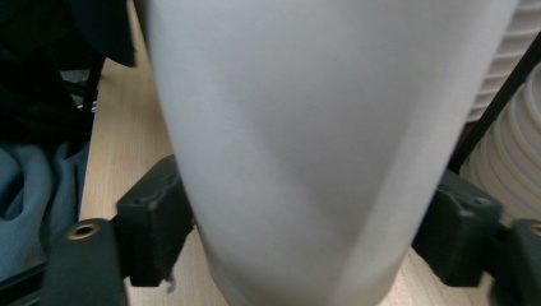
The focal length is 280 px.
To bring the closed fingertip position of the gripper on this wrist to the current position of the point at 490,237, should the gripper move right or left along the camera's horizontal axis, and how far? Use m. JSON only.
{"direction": "right", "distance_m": 0.043}

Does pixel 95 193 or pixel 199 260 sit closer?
pixel 199 260

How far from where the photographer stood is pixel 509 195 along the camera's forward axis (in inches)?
5.54

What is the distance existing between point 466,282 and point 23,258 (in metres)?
0.232

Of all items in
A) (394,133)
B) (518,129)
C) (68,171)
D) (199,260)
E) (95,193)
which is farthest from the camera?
(68,171)

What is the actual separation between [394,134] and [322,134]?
0.012m

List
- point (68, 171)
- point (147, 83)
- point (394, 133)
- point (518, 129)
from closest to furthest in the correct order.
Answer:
point (394, 133) < point (518, 129) < point (68, 171) < point (147, 83)

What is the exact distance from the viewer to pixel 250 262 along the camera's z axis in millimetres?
64

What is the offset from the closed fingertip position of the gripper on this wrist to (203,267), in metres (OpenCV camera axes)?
(-0.053, 0.069, 0.070)

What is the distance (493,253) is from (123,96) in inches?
12.57

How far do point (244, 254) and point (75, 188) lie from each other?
24.5 cm

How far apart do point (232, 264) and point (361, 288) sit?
3.2 cm

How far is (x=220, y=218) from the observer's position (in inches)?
2.39

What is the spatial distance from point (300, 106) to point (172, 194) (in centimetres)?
4.5

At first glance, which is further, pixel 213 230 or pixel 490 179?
pixel 490 179

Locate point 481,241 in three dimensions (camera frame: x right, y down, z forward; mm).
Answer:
(51, 21, 66)

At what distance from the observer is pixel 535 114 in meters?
0.121

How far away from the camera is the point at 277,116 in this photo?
4.3 centimetres

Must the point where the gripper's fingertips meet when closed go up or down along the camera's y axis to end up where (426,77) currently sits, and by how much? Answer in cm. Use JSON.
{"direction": "up", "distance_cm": 1.8}

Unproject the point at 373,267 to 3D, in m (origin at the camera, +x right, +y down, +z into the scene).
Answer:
(0.024, 0.027, 0.065)

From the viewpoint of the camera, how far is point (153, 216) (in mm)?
64

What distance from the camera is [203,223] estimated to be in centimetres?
6.7

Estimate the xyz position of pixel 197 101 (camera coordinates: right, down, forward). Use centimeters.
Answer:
(-1.2, -0.9, 4.7)

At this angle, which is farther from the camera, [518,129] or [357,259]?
[518,129]

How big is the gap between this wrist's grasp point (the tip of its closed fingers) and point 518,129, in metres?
0.112

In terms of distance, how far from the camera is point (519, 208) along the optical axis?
138 mm

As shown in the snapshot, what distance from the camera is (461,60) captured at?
4.2cm
